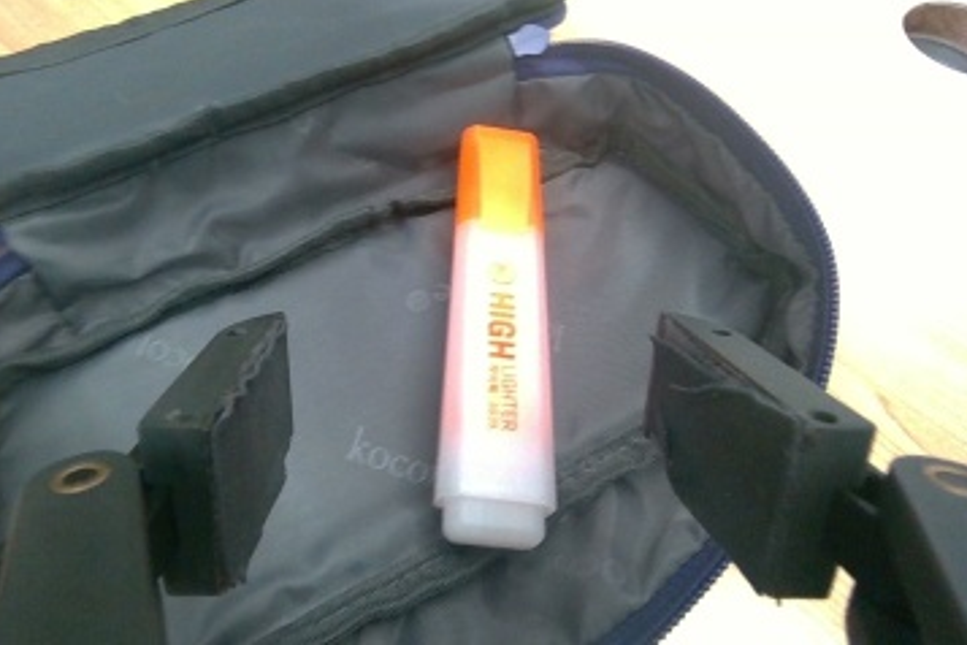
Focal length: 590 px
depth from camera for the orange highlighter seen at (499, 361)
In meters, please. 0.137
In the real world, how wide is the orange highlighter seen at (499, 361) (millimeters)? 24
